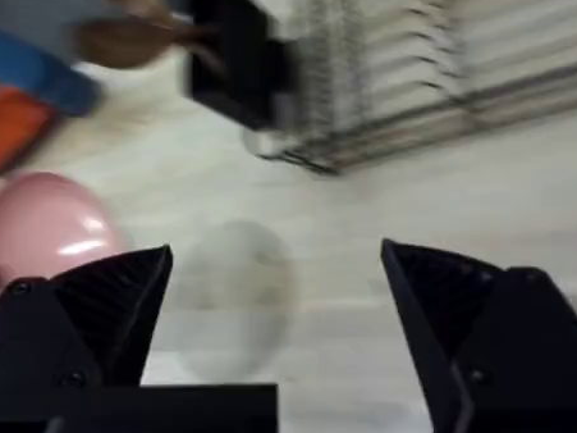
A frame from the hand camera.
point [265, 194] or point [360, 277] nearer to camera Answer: point [360, 277]
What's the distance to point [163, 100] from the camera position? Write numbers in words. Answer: sixty-nine centimetres
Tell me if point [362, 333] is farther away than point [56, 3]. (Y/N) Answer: N
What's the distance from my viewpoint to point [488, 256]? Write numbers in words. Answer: forty-one centimetres
